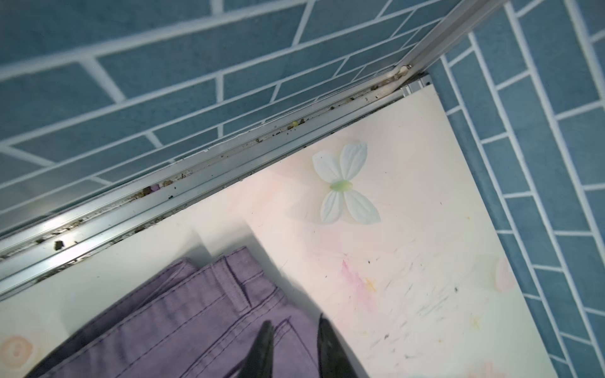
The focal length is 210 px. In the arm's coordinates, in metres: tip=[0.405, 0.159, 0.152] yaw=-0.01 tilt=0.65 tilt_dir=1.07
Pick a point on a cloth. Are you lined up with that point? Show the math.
Cloth: pixel (181, 328)
Spot straight below the gripper: (253, 262)
Gap right in the image: about -0.065 m
Gap up in the image: about -0.055 m
Image right, in the arm's axes = (cos(yaw), sin(yaw)) = (cos(-0.01), sin(-0.01)) = (1.000, -0.010)
Image up, in the arm's axes = (-sin(yaw), cos(yaw)) = (0.010, 1.000)
Move = gap right * image right + gap up * image up = -0.065 * (1.000, -0.010) + (-0.055) * (0.010, 1.000) = (-0.066, -0.054) m
Goal = tip + move = (0.405, 0.159) + (-0.066, -0.054) = (0.339, 0.105) m
Length of the move = sqrt((-0.066)^2 + (-0.054)^2) = 0.085 m
Lined up (within 0.02 m)? 0.085 >= 0.02, so no
